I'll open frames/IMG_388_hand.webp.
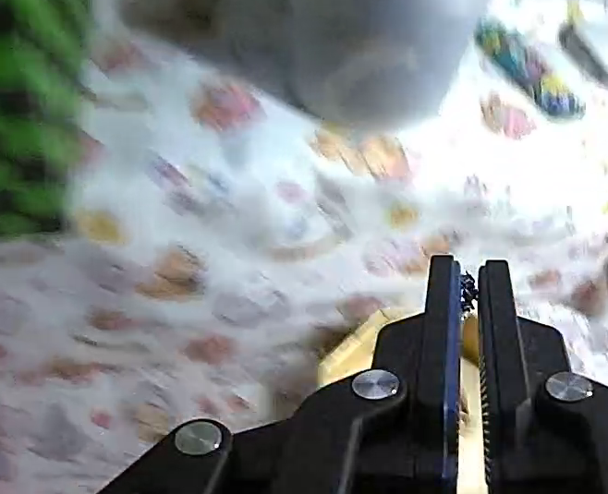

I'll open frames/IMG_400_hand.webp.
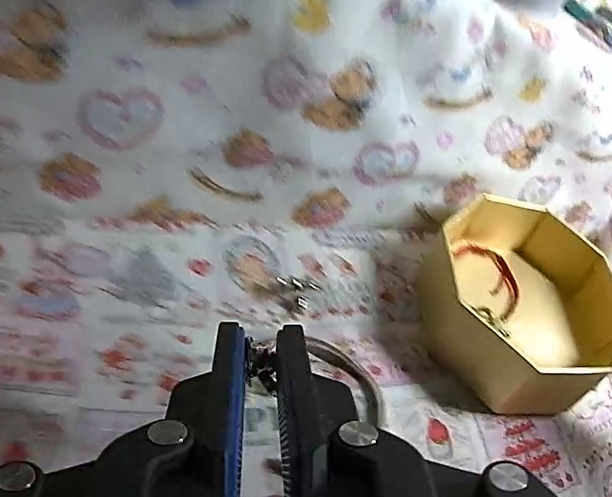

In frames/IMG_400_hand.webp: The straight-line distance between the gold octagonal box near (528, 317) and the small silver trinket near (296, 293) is one hundred forty-three millimetres.
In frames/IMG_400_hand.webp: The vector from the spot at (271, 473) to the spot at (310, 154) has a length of one hundred forty-four millimetres.
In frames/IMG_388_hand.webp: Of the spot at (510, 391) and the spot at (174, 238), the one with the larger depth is the spot at (174, 238).
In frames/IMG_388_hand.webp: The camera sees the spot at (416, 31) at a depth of one hundred ninety-four millimetres.
